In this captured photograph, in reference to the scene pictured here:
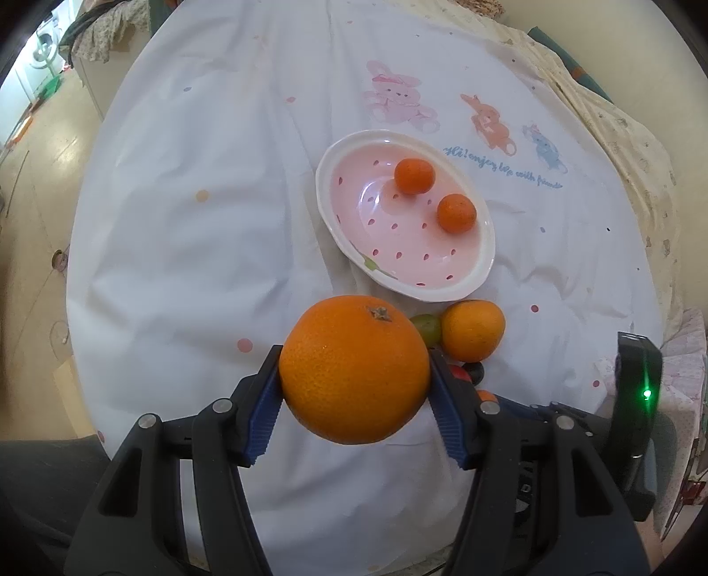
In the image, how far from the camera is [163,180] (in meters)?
0.178

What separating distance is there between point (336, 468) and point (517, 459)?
0.154m

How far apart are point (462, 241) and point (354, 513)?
0.920 ft

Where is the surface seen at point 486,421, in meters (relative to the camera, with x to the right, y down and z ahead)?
(0.038, 0.040, 0.066)

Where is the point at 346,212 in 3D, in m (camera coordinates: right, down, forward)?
(-0.008, -0.067, 0.249)

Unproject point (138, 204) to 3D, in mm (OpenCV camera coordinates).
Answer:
(-181, -66, 167)

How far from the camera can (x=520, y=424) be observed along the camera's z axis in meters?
0.067

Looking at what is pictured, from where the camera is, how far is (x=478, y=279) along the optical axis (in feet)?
0.810

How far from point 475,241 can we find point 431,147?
0.409ft

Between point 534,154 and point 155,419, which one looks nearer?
point 155,419

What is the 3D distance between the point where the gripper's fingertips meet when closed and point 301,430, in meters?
0.089

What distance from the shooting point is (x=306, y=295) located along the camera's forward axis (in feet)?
0.681

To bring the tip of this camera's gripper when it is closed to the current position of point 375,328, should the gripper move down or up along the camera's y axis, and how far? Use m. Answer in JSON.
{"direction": "up", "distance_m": 0.020}

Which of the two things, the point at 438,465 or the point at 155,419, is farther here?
the point at 438,465

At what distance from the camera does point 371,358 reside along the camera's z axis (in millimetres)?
87

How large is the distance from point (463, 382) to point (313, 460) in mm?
135

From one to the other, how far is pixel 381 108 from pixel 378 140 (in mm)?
88

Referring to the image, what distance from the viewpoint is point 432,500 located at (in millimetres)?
171

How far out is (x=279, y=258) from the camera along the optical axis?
0.679 feet

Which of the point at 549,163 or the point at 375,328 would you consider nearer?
the point at 375,328

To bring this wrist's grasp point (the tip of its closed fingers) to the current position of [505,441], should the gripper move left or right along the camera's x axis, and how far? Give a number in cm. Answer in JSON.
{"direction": "right", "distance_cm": 4.1}

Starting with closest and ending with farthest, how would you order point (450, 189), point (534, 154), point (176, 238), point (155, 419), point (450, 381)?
point (155, 419) < point (450, 381) < point (176, 238) < point (450, 189) < point (534, 154)

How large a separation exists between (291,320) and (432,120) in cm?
33.3

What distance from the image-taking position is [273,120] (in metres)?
0.238

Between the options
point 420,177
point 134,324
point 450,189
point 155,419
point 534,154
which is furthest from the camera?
point 534,154

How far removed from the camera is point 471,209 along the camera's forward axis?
10.27 inches

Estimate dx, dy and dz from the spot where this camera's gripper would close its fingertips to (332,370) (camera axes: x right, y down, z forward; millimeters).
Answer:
(-7, -7, -45)
